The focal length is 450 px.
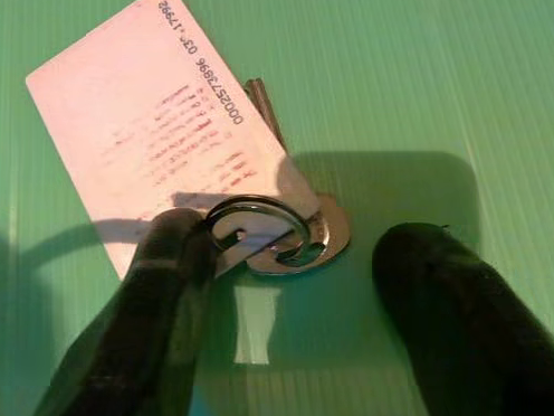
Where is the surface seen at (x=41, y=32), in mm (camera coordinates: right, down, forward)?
(-74, -55, 142)

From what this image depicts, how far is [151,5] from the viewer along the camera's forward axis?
0.132 metres

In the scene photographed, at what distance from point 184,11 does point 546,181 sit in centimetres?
10.6

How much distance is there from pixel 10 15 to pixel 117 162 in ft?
0.246

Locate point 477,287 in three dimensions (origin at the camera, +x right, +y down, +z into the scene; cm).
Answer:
(3.2, 1.3, 7.3)

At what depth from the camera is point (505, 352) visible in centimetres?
6.3

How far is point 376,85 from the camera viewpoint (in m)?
0.123

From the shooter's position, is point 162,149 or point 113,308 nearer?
point 113,308

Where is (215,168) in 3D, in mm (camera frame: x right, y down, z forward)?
(-15, -10, 112)

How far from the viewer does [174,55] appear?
125 mm

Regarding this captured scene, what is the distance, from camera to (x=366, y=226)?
0.111 meters

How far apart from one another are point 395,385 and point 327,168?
2.10 inches

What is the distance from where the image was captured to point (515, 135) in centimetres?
11.5

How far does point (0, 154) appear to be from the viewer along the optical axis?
13.0 cm

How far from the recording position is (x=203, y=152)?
0.372ft

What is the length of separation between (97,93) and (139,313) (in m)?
0.082

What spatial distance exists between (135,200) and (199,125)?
0.025m

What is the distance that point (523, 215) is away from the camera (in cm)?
10.9

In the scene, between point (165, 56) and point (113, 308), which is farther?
point (165, 56)

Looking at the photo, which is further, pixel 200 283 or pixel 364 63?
pixel 364 63

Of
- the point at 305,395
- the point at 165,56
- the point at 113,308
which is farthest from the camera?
the point at 165,56

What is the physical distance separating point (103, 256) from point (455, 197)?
0.292 feet

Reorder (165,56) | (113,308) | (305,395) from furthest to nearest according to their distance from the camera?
(165,56)
(305,395)
(113,308)
